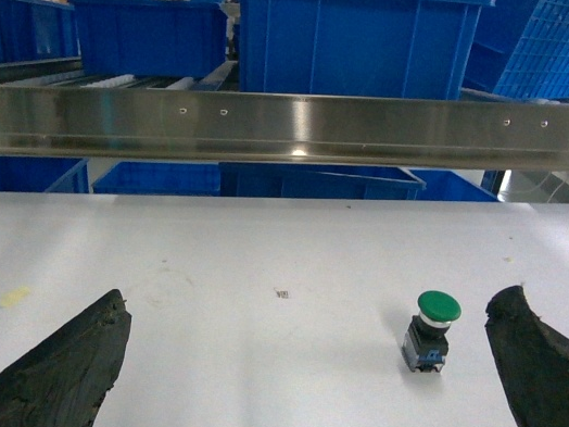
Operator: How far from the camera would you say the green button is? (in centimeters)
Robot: 38.8 cm
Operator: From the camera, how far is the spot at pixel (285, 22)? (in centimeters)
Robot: 56.6 cm
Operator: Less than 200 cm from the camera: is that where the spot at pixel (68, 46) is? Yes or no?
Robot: yes
